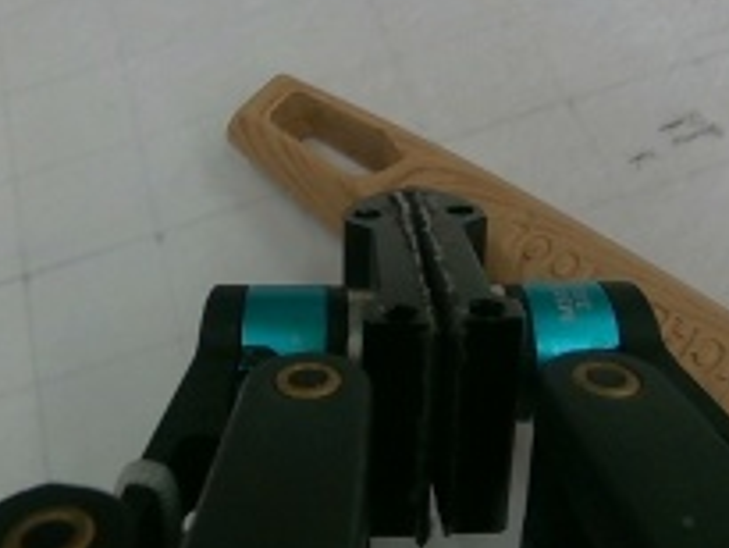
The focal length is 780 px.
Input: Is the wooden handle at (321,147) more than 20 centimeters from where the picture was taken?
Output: No.
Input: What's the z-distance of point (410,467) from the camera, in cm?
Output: 7.6 centimeters.
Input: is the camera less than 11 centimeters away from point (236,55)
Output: No.
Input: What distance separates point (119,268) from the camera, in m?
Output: 0.126 meters.
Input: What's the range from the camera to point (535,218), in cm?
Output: 10.0 centimeters.
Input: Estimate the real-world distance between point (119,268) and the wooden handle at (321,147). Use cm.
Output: 3.9 centimeters.
